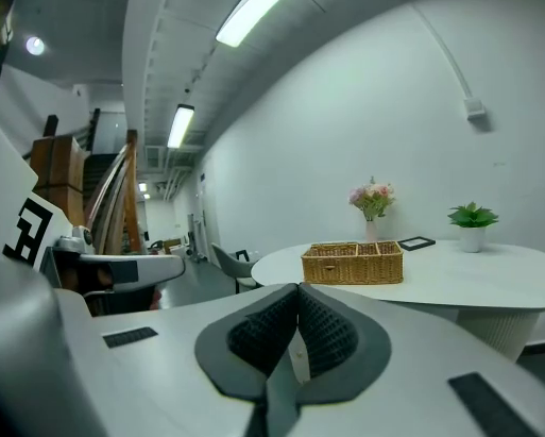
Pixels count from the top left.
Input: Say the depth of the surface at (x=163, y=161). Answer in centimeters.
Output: 347 cm.
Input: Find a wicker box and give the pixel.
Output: (x=352, y=262)
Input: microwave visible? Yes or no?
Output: No.
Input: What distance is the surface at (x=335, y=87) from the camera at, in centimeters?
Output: 83 cm.
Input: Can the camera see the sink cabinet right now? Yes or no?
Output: No.
